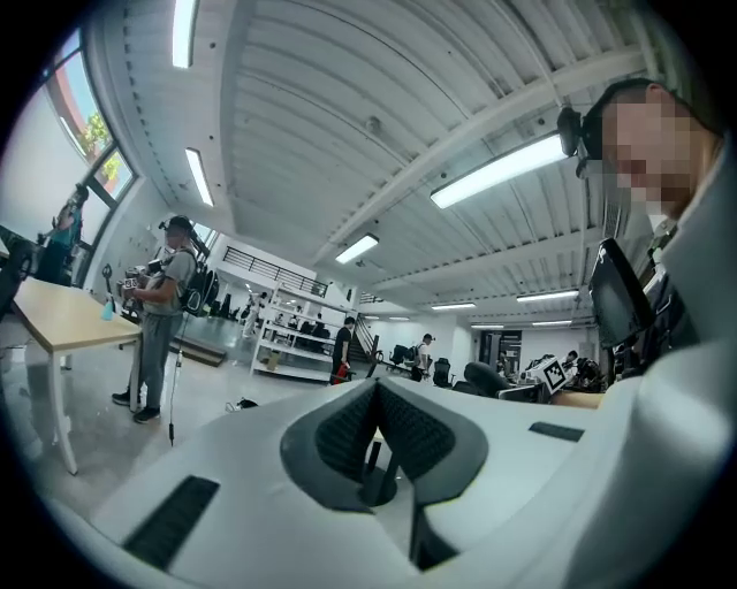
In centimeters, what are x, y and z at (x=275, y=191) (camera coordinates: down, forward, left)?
(-144.4, 213.2, 136.0)

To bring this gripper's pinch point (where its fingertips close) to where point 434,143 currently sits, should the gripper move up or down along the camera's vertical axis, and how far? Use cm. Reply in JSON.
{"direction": "up", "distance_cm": 134.6}

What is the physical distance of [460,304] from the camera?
3.967 m

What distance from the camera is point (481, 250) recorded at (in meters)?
2.458

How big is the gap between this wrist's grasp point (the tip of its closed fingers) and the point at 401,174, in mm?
1900

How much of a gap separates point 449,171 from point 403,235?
1.269m

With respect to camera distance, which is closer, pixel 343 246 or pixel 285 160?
pixel 285 160

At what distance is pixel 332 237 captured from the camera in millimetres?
2988

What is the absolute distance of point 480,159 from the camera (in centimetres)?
118.7

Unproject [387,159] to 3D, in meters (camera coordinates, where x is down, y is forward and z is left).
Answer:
(-1.299, 1.463, -0.173)

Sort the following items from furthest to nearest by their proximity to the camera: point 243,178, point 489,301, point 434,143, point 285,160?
1. point 489,301
2. point 243,178
3. point 285,160
4. point 434,143

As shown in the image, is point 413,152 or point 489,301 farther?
point 489,301

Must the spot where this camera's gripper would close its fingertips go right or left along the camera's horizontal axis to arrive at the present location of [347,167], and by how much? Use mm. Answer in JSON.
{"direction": "left", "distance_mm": 253}

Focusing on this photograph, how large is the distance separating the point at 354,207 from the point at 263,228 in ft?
7.476

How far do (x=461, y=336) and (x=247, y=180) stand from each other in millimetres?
5976

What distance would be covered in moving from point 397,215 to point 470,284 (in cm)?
261.9

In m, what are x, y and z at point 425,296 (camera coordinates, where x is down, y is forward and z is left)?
(0.145, 4.659, -1.536)

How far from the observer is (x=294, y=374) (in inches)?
128.98

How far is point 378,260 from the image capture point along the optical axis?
3.686m

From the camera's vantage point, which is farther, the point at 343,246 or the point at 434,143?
the point at 343,246

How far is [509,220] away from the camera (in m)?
1.730

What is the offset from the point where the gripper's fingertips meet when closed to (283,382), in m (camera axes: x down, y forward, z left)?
(1.782, 2.917, 1.725)

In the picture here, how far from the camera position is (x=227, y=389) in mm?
1885

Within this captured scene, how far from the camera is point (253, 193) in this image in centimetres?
220.8

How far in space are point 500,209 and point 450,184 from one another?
38.11 inches

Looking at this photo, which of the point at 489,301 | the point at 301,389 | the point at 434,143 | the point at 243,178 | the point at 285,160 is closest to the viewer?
the point at 434,143

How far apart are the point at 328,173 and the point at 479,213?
185.2 centimetres
